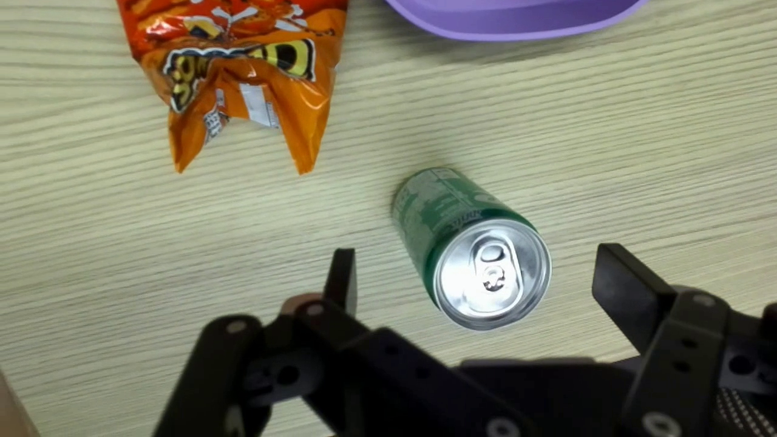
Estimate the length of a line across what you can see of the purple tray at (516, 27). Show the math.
Real span ≈ 11.5 cm
Opposite edges: (408, 20), (620, 20)
Apparent span = 620 - 408 = 212 px
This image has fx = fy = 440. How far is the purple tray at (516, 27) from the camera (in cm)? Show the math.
Depth = focal length * real span / apparent span = 440 * 11.5 / 212 = 23.9 cm
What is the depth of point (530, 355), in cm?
34.7
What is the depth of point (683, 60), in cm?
28.7
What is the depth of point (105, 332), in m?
0.279
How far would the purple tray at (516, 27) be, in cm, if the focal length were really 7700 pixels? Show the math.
Depth = focal length * real span / apparent span = 7700 * 11.5 / 212 = 417.7 cm
